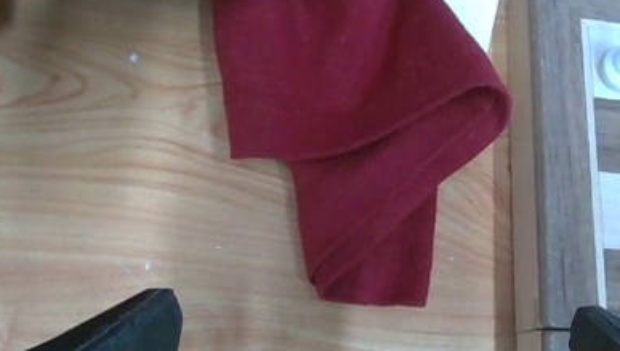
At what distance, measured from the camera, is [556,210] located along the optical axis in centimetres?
24.4

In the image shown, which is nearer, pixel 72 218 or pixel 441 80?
pixel 441 80

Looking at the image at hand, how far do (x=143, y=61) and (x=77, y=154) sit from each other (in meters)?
0.042

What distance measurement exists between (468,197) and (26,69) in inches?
6.73

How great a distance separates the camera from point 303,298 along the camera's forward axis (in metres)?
0.252

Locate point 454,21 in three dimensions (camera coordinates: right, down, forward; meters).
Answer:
(0.051, -0.053, 0.242)

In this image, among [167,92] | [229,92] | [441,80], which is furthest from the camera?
[167,92]

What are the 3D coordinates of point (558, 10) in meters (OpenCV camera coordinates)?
(0.097, -0.064, 0.268)

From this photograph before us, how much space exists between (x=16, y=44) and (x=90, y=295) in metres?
0.096

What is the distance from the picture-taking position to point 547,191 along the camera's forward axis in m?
0.246

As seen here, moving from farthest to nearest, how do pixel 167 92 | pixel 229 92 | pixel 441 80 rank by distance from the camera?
pixel 167 92 → pixel 229 92 → pixel 441 80

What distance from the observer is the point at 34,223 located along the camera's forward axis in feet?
0.816

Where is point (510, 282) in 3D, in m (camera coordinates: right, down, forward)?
(0.078, 0.042, 0.262)

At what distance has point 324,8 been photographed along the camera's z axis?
0.849 ft

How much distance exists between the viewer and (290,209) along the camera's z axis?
0.855ft

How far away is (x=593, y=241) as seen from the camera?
24.2 centimetres

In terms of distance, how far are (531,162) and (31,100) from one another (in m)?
0.184

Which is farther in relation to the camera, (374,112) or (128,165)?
(128,165)

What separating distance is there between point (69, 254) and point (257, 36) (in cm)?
10.0

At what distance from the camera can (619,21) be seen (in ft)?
0.885

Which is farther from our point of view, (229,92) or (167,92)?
(167,92)

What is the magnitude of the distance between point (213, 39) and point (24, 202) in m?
0.091

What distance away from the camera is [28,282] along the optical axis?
0.243m
